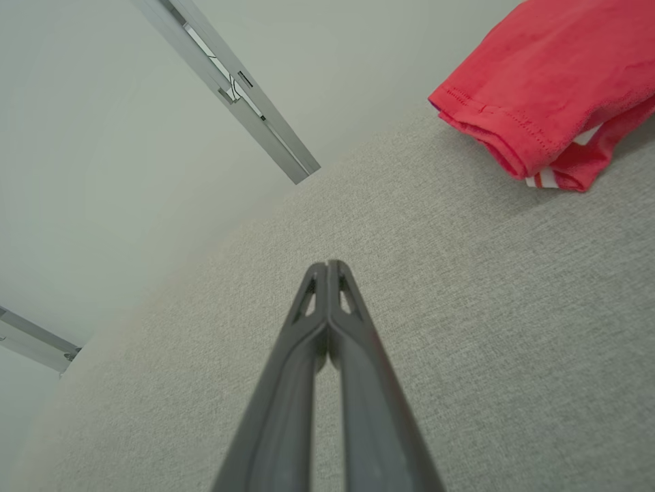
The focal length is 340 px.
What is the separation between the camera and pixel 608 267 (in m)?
0.160

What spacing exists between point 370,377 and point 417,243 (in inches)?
7.09

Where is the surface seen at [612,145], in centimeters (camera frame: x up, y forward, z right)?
(5.6, 18.7, 15.8)

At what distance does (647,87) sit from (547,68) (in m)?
0.050

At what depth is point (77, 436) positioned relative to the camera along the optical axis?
366mm

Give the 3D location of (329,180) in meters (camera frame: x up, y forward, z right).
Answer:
(0.077, 0.391, 0.003)

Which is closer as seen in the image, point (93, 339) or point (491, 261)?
point (491, 261)

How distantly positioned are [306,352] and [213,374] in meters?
0.242

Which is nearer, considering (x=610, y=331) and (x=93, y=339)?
(x=610, y=331)

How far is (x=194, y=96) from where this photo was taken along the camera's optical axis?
2.132 ft

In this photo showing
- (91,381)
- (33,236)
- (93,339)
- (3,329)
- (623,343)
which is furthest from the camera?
(3,329)

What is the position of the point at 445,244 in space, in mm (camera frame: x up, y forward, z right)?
(1, 222, 77)

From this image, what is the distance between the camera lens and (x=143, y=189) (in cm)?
76.3

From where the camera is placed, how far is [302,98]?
26.42 inches

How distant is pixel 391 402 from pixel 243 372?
0.729 ft

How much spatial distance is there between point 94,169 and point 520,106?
2.714 feet

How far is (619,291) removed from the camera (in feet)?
0.498

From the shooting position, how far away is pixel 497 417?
15.1 cm

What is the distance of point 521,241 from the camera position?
0.193 meters

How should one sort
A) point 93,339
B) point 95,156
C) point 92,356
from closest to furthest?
point 92,356 < point 93,339 < point 95,156

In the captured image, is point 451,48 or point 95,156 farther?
point 95,156

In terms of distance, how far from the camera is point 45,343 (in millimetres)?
1046

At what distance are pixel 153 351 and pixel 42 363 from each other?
0.998 m
